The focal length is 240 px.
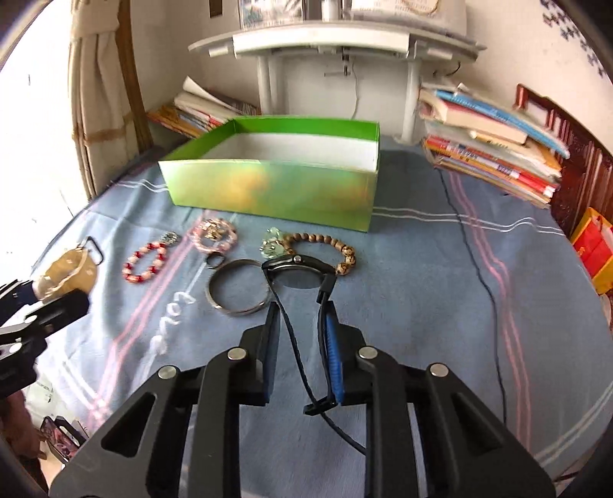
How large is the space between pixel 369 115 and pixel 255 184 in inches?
17.62

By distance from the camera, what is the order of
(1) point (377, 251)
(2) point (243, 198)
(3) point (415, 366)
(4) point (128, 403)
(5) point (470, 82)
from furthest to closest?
(5) point (470, 82) > (2) point (243, 198) > (1) point (377, 251) > (3) point (415, 366) > (4) point (128, 403)

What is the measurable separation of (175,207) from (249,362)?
12.05 inches

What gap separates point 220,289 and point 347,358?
15.8cm

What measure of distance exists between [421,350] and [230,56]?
735mm

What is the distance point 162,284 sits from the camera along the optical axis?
208 millimetres

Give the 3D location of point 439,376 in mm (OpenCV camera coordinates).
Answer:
(43, 40, 57)

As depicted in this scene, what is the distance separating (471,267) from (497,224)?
123 mm

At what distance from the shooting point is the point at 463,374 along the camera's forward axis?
131 mm

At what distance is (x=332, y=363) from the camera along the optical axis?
7.2cm

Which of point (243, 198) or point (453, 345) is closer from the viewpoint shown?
point (453, 345)

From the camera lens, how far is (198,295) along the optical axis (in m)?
0.198

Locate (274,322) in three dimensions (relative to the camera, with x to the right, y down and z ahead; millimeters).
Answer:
(-13, 32, 98)

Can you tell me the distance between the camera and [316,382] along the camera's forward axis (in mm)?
143

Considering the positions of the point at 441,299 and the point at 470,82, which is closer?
the point at 441,299

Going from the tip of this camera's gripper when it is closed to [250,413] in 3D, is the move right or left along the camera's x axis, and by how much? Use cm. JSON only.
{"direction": "left", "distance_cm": 3.6}

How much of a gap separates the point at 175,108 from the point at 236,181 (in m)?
0.425

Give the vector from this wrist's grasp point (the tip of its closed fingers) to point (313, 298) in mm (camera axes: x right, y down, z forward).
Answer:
(8, 6, 65)

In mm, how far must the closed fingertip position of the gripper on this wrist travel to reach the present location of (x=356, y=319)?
67

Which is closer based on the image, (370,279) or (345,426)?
(345,426)

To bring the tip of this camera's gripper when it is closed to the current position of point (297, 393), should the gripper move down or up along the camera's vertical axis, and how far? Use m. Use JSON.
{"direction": "down", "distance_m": 0.061}

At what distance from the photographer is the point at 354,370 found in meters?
0.069

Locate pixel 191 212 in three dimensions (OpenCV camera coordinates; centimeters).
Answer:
(-15.2, -4.9, 29.4)

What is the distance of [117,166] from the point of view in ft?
1.340

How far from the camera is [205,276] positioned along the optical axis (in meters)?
0.215

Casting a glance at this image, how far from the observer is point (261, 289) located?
0.203 m

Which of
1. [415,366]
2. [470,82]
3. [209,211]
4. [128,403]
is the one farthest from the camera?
[470,82]
